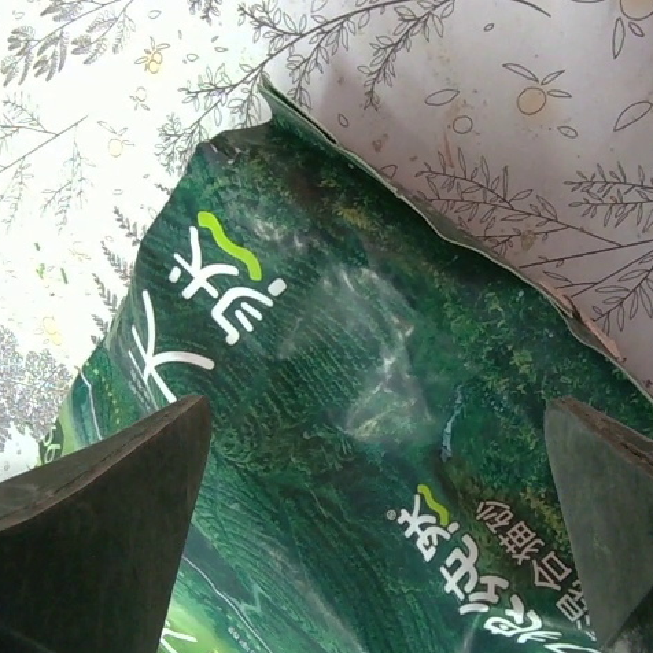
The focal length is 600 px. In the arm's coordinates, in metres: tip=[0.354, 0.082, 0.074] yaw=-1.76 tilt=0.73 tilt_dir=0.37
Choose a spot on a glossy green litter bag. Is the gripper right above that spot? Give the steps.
Glossy green litter bag: pixel (380, 357)
Where the gripper would land: (417, 376)
Offset right in the picture ≈ -0.010 m
Offset up in the picture ≈ 0.005 m
Picture right, in the arm's axes = (cos(yaw), sin(yaw)) = (cos(-1.76), sin(-1.76)) = (-0.188, -0.982)
Picture up, in the arm's axes = (-sin(yaw), cos(yaw)) = (0.982, -0.188)
Move = offset right × picture right + offset up × picture up = -0.010 × (-0.188, -0.982) + 0.005 × (0.982, -0.188) = (0.007, 0.009) m
Goal = tip + move = (0.354, 0.082) + (0.007, 0.009) = (0.361, 0.091) m
Distance to move = √(0.007² + 0.009²) = 0.011 m
Lined up (within 0.02 m)? 0.011 < 0.02, so yes
